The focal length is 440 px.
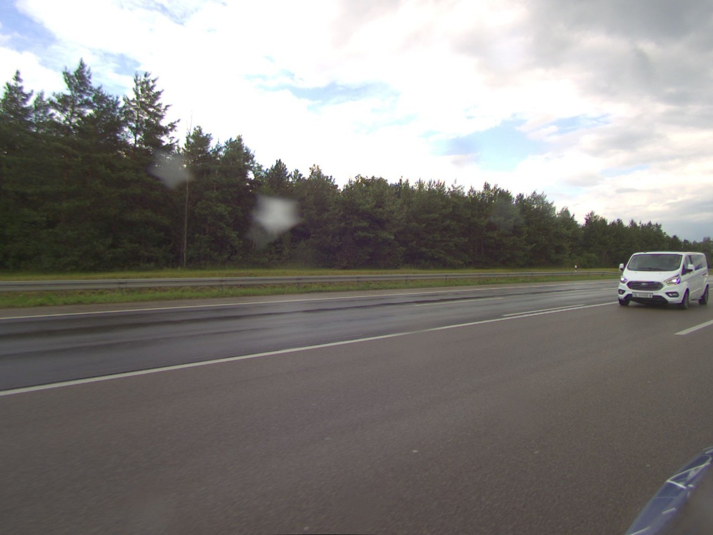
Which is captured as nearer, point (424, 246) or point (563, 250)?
point (424, 246)

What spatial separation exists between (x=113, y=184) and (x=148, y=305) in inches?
507

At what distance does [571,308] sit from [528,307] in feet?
4.45

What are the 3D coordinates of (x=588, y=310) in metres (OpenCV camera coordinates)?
(7.13, 1.29, 14.25)

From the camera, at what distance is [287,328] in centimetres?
959

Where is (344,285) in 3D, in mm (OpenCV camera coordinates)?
(-646, 927, 23684)

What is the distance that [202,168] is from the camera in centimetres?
3065

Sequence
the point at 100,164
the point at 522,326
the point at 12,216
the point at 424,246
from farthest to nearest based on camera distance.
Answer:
the point at 424,246
the point at 12,216
the point at 100,164
the point at 522,326

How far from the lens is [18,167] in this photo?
2436 cm

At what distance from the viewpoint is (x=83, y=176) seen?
22.9 metres

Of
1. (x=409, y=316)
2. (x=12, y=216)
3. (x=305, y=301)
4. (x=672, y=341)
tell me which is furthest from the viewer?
(x=12, y=216)

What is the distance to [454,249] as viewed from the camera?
47.6 meters

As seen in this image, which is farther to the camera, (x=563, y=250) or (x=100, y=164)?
(x=563, y=250)

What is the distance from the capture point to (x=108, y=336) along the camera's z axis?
8.21m

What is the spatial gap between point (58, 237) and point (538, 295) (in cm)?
2367

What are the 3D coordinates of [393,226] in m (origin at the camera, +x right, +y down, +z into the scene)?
(3.14, -3.44, 38.77)

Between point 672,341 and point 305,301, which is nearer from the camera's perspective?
point 672,341

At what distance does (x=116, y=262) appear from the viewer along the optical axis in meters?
25.7

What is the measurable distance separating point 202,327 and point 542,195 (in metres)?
56.5

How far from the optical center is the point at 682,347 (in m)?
8.35

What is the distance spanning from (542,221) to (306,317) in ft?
169

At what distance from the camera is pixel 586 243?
253ft

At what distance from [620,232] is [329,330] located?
77198mm
